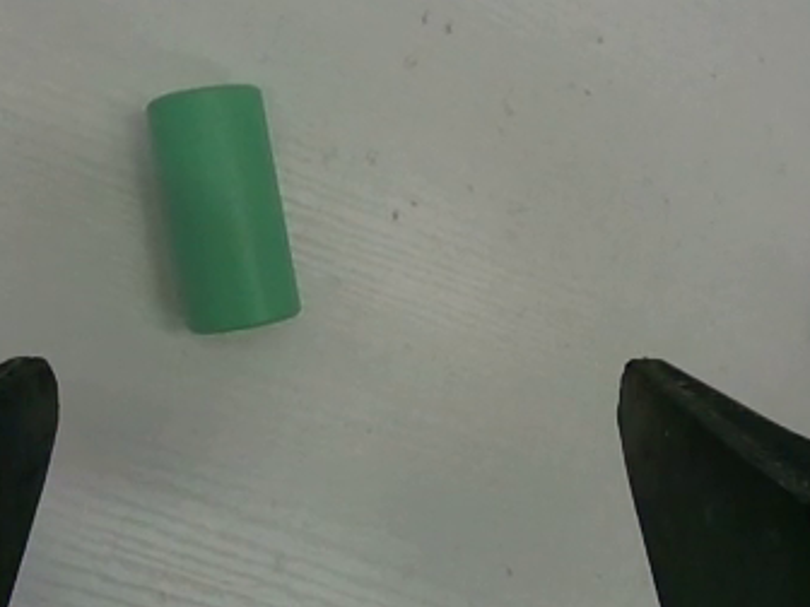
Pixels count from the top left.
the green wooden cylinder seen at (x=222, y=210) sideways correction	3.0 centimetres left
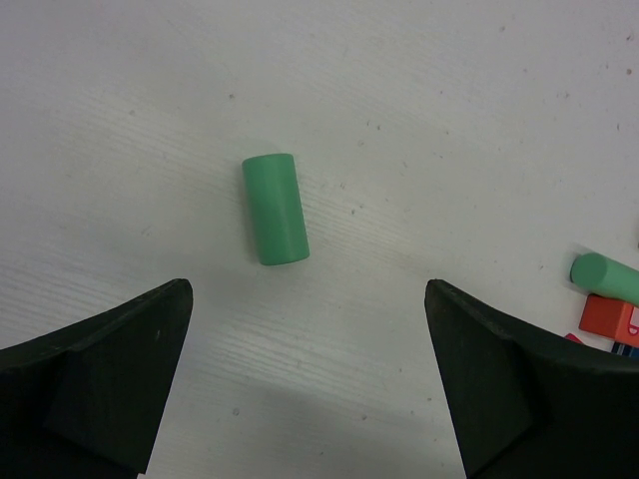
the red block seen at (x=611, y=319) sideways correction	23.1 centimetres right
